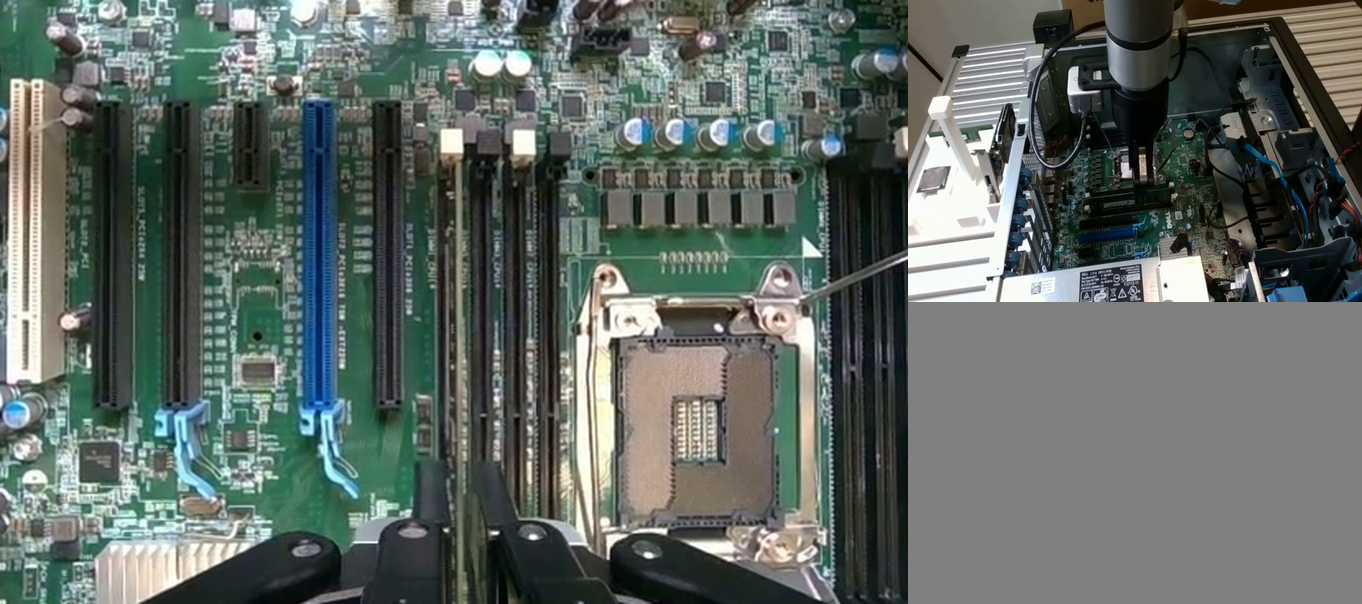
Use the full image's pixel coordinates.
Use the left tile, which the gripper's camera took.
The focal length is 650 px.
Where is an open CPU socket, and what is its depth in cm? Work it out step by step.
Location: (693, 413)
Opposite edges: (576, 416), (814, 415)
Size in pixels = √((814 - 576)² + (416 - 415)²) = 238 px
Real size ≈ 7.7 cm
Depth = focal length × real size / size in pixels = 650 × 7.7 / 238 = 21.0 cm
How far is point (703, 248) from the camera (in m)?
0.203
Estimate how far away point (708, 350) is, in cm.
20.1
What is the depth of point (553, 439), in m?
0.198
